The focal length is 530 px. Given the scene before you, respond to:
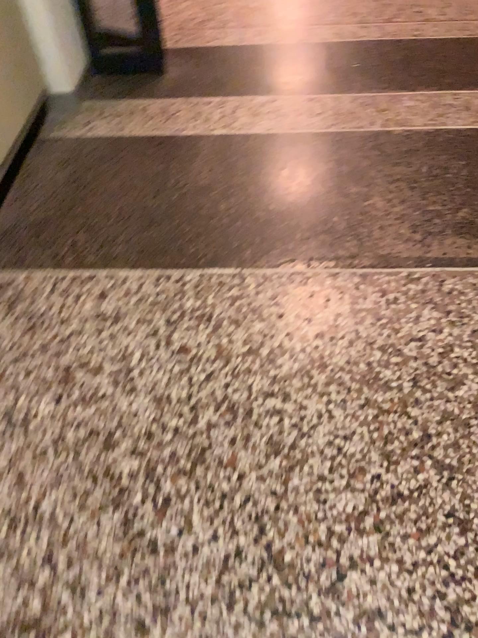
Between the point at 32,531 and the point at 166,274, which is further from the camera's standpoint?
the point at 166,274

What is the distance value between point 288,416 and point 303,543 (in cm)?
30

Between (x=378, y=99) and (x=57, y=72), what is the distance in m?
1.34

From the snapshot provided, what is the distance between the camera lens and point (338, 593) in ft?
3.42

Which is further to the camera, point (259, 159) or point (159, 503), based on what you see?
point (259, 159)

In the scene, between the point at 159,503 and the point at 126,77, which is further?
the point at 126,77

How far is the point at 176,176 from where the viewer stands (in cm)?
194

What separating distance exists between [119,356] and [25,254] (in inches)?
22.2

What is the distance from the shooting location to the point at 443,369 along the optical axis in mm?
1356

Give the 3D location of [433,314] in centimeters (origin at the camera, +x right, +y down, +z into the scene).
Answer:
(54, 0, 147)

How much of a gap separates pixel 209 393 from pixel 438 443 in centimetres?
56

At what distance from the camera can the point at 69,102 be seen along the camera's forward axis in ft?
7.66

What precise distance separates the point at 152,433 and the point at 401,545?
2.00ft

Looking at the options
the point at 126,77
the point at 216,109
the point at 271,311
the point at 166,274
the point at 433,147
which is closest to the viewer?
the point at 271,311

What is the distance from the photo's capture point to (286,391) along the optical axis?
4.43 ft

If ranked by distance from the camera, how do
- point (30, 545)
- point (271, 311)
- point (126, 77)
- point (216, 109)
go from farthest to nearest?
point (126, 77)
point (216, 109)
point (271, 311)
point (30, 545)

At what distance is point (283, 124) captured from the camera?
215cm

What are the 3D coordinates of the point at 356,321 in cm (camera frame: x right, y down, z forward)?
(33, 3, 147)

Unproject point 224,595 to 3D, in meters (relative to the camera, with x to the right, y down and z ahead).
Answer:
(-0.03, 0.56, 1.05)

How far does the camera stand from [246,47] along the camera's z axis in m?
2.64

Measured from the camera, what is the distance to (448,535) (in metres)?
1.10

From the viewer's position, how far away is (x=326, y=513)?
1.15 m

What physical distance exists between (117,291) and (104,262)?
0.47 ft
